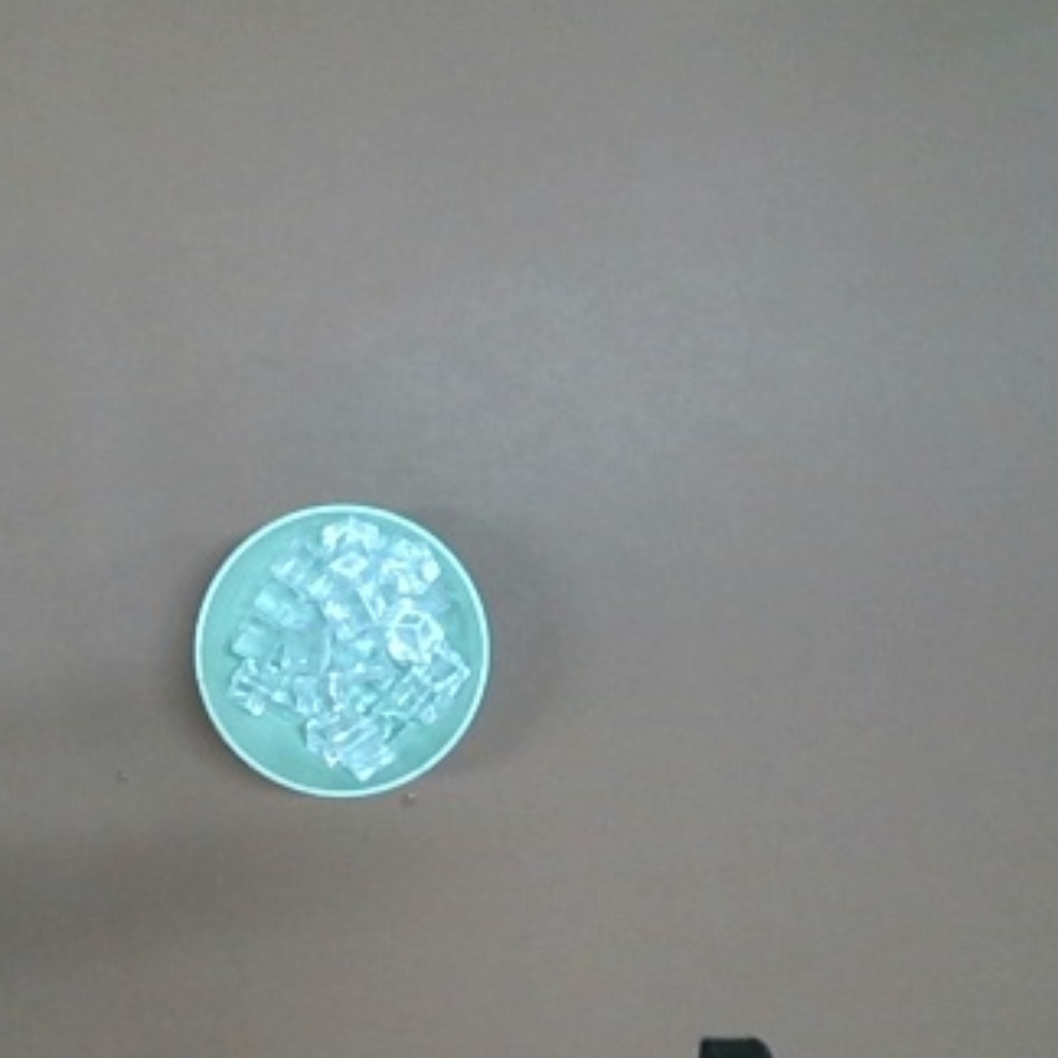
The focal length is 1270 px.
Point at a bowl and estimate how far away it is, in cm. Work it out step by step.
Pixel: (269, 746)
Endpoints: (197, 651), (488, 651)
Apparent span = 488 - 197 = 291 px
Physical span ≈ 13.4 cm
Distance from the camera = focal length * physical span / apparent span = 1270 * 13.4 / 291 = 58.5 cm
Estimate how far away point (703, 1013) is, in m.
0.653
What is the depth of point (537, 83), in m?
0.618
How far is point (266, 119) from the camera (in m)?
0.612
